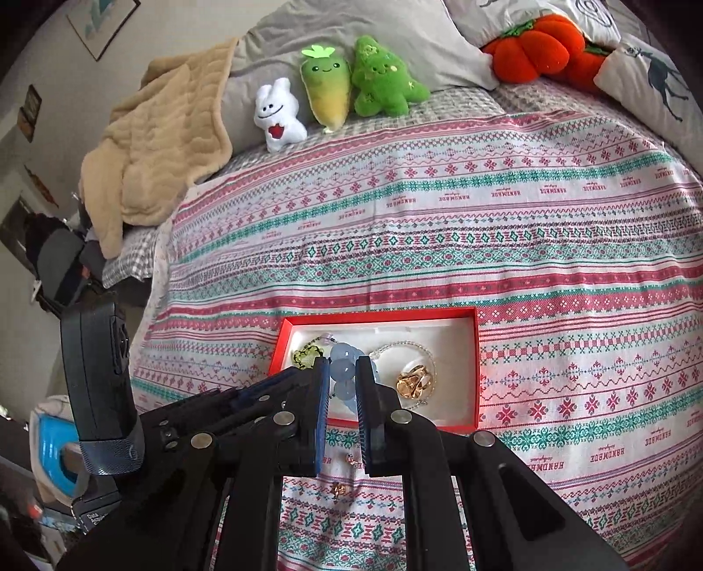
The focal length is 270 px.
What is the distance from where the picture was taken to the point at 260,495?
4.7 cm

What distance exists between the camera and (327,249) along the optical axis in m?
0.342

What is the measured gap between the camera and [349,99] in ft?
1.652

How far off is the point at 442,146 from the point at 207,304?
0.451m

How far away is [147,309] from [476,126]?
2.843 ft

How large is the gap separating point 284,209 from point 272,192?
0.054 metres

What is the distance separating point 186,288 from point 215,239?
4.59 inches

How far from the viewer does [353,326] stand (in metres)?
0.245

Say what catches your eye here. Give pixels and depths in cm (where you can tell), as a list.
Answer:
- bed (505, 229): 27.1 cm
- rumpled tan blanket (154, 145): 67.7 cm
- grey pillow (351, 34)

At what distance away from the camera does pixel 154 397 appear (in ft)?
1.156

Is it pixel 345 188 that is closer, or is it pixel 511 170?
pixel 511 170

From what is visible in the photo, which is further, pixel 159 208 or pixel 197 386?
pixel 159 208

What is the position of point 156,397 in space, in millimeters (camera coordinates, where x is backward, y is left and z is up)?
(-350, 315, -169)

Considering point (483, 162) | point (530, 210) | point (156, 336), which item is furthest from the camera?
point (156, 336)

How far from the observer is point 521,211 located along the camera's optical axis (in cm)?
27.2

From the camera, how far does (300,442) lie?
7.0cm

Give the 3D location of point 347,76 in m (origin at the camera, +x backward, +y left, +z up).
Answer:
(-0.462, -0.009, 0.497)

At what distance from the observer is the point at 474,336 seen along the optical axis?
0.192 m
